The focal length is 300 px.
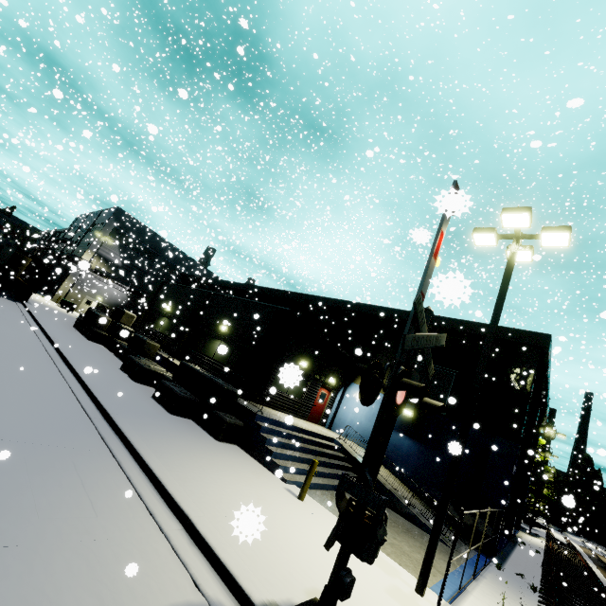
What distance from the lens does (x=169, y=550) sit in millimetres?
4930

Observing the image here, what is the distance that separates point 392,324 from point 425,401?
17.0 metres

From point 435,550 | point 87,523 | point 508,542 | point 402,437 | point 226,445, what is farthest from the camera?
point 508,542

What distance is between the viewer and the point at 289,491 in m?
9.42

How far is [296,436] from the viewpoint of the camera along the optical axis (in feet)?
43.5

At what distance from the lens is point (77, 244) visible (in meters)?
45.7

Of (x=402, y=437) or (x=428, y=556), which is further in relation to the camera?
(x=402, y=437)

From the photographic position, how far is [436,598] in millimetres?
6918

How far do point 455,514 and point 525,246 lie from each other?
13.4 meters

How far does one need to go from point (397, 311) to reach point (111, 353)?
19.2 m

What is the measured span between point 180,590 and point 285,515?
3791 millimetres

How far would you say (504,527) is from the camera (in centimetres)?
2059

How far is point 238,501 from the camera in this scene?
715 cm

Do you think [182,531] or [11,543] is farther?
[182,531]

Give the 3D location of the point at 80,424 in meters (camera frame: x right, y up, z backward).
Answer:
(-5.88, -3.21, -7.98)

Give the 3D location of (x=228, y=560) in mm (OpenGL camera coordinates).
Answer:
(-1193, -4126, -4863)

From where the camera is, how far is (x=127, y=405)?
10445 mm

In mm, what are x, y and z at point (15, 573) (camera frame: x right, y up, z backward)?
(-3260, -3067, -3438)

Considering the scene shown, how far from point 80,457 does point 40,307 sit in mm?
27184

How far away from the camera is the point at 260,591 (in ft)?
14.7

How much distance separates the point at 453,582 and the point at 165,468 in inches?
342

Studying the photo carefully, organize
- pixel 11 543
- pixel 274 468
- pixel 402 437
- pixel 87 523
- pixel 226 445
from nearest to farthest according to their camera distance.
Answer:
pixel 11 543
pixel 87 523
pixel 274 468
pixel 226 445
pixel 402 437
